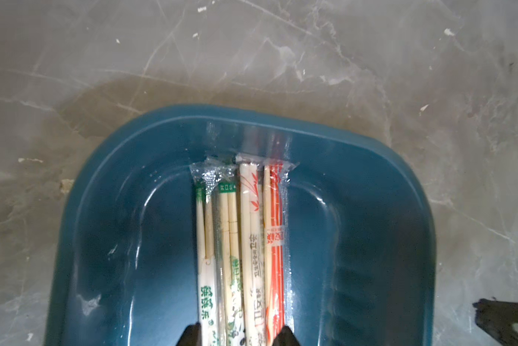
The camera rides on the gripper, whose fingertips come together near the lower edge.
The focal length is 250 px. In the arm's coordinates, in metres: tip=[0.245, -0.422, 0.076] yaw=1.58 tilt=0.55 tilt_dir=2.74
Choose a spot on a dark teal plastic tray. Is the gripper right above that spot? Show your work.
Dark teal plastic tray: at (362, 236)
Where the gripper would land: (211, 294)
Error right in the picture ≈ 0.093 m
Error up in the picture ≈ 0.030 m
Picture right, in the arm's axes = (cos(yaw), sin(yaw)) = (cos(1.58), sin(1.58)) = (-0.009, 1.000)
Picture up, in the arm's axes = (-sin(yaw), cos(yaw)) = (-1.000, -0.009)
Move = error right × picture right + error up × picture up = 0.093 × (-0.009, 1.000) + 0.030 × (-1.000, -0.009) = (-0.031, 0.093) m
Target = tip + move = (0.245, -0.422) + (-0.031, 0.093) = (0.214, -0.329) m
Length of the move = √((-0.031)² + 0.093²) = 0.098 m
Lined up (within 0.02 m)? 0.098 ≥ 0.02, so no
